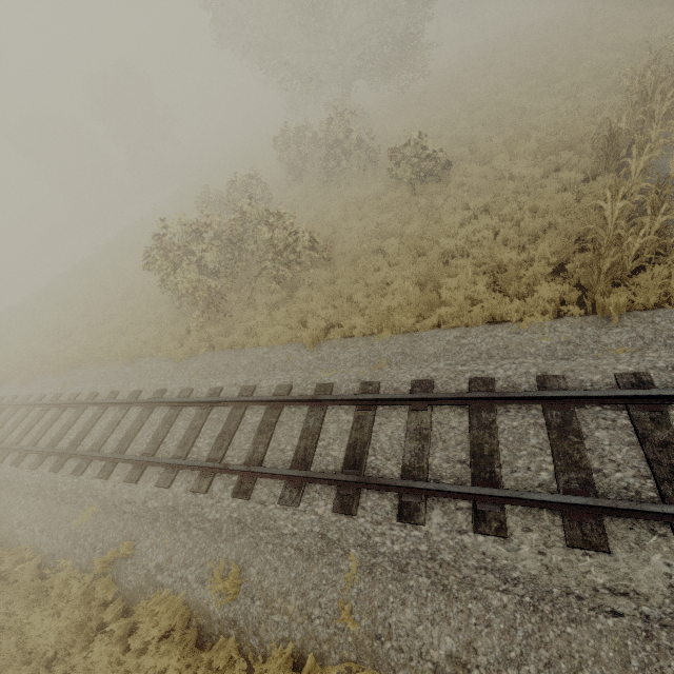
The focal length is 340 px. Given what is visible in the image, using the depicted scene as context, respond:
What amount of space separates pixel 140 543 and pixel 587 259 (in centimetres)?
1082

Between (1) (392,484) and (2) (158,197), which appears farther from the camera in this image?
(2) (158,197)

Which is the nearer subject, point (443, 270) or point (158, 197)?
point (443, 270)

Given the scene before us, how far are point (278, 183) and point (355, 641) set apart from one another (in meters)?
21.6

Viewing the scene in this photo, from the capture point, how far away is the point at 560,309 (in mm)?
7125

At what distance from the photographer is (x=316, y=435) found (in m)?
6.38

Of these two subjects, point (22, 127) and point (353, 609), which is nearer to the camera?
point (353, 609)

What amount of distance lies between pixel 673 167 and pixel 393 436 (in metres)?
10.2

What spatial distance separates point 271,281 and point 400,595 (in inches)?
358

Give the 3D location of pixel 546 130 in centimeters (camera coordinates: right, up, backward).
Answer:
(788, 780, -1270)

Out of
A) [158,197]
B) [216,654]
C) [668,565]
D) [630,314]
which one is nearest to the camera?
[668,565]

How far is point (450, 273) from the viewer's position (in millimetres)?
8375

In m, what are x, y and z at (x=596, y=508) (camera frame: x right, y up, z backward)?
(3.14, -2.07, -4.08)

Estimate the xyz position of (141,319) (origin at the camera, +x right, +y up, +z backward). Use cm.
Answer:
(-823, 73, -1420)

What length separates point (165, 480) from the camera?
7020 mm

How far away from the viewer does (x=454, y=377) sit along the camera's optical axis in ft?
20.3

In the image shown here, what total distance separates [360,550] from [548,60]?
2381 centimetres

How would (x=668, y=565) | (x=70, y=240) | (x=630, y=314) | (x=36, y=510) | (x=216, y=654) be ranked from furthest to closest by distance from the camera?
(x=70, y=240), (x=36, y=510), (x=630, y=314), (x=216, y=654), (x=668, y=565)

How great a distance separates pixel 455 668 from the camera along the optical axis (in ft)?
12.4

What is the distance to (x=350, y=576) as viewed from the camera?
15.5 feet

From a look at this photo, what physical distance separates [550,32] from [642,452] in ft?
91.3

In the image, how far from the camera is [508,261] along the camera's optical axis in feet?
26.8

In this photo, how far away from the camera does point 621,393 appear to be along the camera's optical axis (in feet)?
15.5
